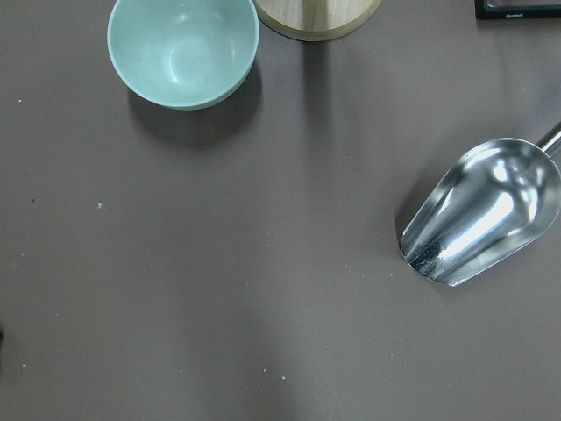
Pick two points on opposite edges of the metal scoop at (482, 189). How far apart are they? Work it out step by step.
True size ≈ 9.7 cm
Edges: (462, 157), (518, 249)
Apparent size = √((518 - 462)² + (249 - 157)²) = 108 px
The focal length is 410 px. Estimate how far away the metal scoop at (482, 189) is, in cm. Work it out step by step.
Depth = focal length × true size / apparent size = 410 × 9.7 / 108 = 36.8 cm
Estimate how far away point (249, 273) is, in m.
0.396
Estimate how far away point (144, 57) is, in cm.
38.7
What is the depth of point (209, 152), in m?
0.406
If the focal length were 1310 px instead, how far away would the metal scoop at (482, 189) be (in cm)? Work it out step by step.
Depth = focal length × true size / apparent size = 1310 × 9.7 / 108 = 117.7 cm
